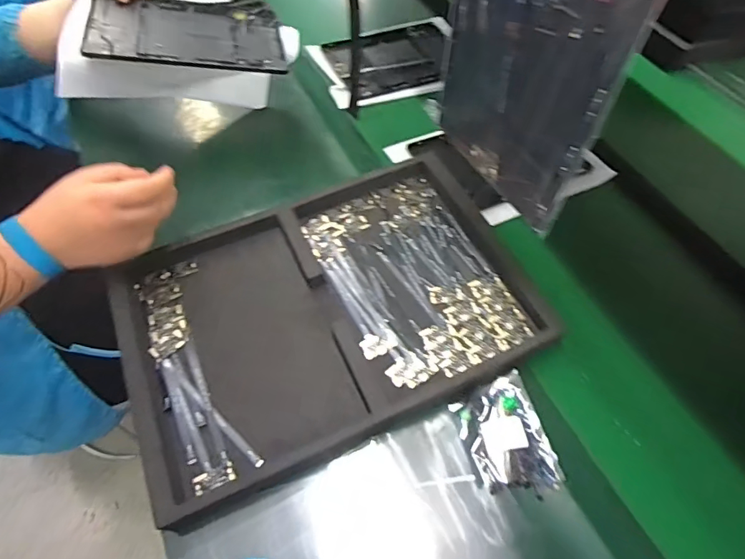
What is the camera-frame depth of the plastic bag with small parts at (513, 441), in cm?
46.0
